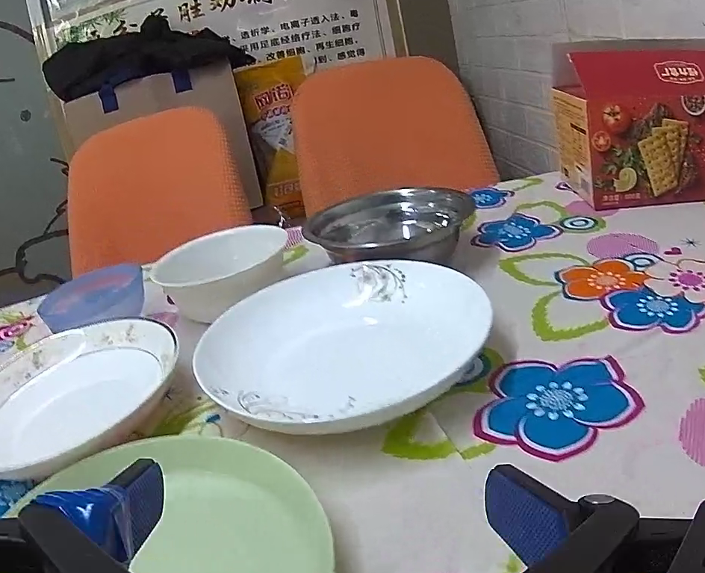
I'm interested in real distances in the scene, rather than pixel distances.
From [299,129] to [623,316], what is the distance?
792 millimetres

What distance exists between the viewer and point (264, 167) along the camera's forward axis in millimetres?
1335

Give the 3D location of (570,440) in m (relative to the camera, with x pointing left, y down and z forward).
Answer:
(-0.105, 0.072, 0.247)

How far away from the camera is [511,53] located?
110.9cm

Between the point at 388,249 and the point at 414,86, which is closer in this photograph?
the point at 388,249

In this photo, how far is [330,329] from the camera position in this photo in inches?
15.29

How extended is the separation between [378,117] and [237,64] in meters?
0.426

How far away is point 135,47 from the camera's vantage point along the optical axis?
45.99 inches

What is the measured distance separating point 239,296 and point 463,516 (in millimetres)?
247

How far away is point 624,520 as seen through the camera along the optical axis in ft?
0.264

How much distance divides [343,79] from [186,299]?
0.746 meters

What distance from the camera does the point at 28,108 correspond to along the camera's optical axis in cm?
133.9

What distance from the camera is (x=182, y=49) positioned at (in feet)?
3.825

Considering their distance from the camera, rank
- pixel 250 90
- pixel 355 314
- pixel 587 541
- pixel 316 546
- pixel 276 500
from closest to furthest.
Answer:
pixel 587 541, pixel 316 546, pixel 276 500, pixel 355 314, pixel 250 90

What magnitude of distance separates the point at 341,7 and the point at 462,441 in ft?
4.451

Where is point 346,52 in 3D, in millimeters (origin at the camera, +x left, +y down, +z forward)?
(11, -626, 1403)

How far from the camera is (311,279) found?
0.406 meters

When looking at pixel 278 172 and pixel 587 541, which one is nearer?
pixel 587 541

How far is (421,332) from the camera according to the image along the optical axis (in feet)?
1.183

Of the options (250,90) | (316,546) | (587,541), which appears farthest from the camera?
(250,90)

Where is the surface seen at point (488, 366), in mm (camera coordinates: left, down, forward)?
(-79, 46, 316)

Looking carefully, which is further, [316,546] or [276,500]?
[276,500]

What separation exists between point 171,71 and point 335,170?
0.506m
